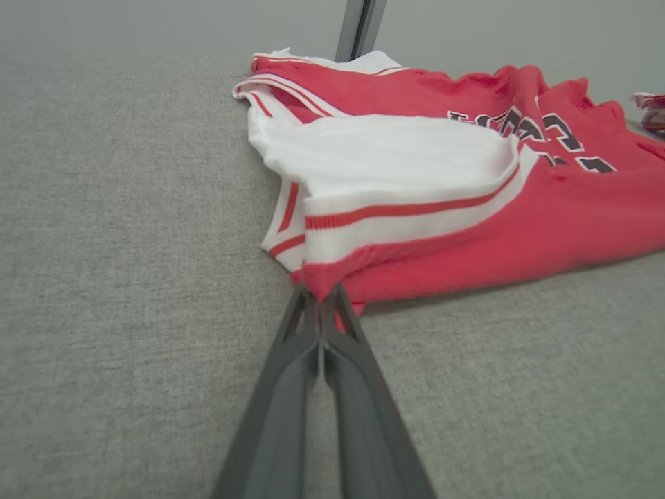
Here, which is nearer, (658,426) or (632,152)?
(658,426)

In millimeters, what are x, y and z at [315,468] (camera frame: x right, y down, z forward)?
(-5, 60, 88)

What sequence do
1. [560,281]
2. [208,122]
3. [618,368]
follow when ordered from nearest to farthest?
1. [618,368]
2. [560,281]
3. [208,122]

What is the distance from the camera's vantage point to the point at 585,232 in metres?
0.165

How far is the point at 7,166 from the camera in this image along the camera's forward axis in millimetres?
134

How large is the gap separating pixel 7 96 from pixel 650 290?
35.2 cm

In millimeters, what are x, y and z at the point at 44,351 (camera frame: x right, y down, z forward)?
(-82, 29, 91)

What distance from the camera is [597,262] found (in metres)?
0.170

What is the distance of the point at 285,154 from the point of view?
0.149m

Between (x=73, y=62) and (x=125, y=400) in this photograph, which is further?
(x=73, y=62)

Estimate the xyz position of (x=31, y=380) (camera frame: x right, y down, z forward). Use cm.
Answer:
(-8.1, 3.5, 8.5)

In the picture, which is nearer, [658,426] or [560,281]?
[658,426]

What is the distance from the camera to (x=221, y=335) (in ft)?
0.346

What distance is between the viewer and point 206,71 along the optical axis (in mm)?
238

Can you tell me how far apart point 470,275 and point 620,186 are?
0.139 m

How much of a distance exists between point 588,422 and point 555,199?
109 millimetres

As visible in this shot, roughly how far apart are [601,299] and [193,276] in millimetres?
181

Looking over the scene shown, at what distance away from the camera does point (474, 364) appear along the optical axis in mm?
120

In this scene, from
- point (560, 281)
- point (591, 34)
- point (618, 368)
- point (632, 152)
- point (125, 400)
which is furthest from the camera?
point (591, 34)

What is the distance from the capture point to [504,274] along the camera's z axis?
0.142 m

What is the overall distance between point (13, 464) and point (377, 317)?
0.359 feet

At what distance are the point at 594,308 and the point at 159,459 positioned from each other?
18.1 cm

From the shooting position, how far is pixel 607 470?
10.8 cm
